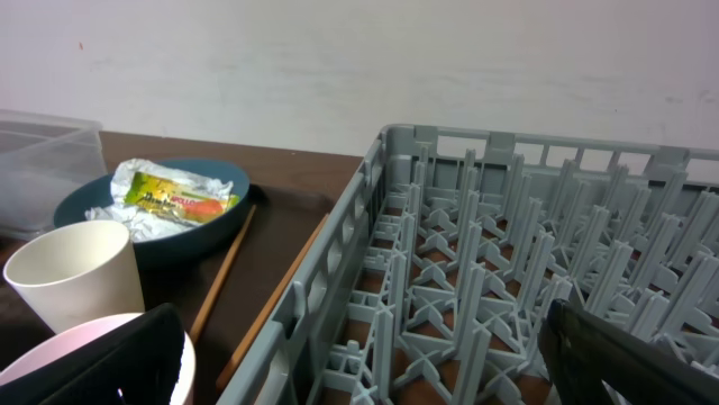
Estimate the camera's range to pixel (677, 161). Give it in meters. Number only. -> 0.412
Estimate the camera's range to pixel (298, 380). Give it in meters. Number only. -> 0.221
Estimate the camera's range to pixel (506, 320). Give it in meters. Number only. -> 0.296
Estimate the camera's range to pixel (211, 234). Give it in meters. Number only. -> 0.378
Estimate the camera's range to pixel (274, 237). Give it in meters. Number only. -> 0.417
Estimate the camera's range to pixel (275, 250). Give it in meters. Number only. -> 0.398
